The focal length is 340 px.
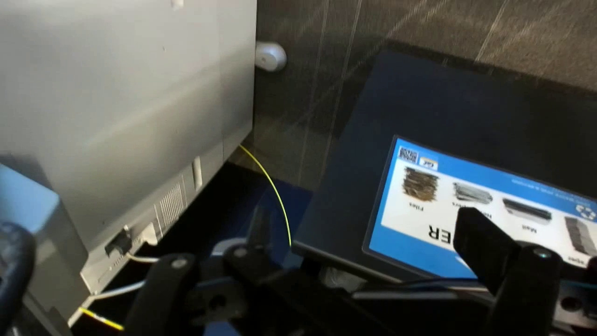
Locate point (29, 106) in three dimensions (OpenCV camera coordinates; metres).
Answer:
(-0.335, -0.079, 0.425)

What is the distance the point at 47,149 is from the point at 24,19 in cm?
16.6

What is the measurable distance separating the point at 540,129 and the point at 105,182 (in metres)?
0.77

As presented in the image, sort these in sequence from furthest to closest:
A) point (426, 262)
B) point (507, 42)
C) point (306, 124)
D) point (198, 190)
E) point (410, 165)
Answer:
point (306, 124) → point (198, 190) → point (507, 42) → point (410, 165) → point (426, 262)

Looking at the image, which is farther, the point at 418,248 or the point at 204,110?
the point at 204,110

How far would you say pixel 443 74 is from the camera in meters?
0.73

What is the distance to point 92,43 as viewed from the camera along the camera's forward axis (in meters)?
0.48

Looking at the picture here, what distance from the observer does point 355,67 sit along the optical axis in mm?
924

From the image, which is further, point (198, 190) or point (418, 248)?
point (198, 190)

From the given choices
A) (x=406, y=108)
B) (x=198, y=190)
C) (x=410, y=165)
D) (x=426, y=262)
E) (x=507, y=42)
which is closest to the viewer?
(x=426, y=262)

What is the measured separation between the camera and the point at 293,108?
3.512 ft

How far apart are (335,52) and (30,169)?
0.72 metres

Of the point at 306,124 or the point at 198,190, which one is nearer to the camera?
the point at 198,190

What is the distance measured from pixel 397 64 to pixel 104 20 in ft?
1.81

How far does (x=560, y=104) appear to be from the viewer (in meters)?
0.70

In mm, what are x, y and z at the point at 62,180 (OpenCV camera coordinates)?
(-351, 15, 506)

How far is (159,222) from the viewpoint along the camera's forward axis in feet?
2.58

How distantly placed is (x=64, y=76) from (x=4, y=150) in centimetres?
11.8

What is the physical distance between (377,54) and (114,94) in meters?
0.62

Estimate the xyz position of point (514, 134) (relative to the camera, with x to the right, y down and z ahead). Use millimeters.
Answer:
(367, -60, 585)

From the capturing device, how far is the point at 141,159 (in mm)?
661

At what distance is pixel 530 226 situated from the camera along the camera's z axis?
1.402 feet

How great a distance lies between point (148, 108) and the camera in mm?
635
